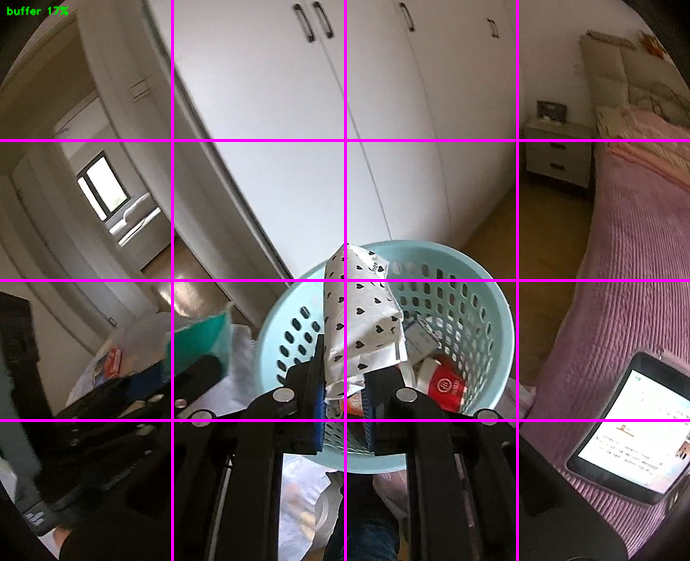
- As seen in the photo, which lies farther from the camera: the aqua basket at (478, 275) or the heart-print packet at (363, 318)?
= aqua basket
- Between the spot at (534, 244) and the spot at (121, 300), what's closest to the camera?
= spot at (534, 244)
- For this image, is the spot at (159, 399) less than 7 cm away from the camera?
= Nope
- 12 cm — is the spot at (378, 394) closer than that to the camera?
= Yep
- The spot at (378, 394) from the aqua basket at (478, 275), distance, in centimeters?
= 22.2
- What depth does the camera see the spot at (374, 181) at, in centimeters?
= 75.1
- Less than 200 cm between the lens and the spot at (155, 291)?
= Nope
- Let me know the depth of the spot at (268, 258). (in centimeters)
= 66.3
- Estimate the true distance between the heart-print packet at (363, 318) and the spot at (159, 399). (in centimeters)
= 10.9
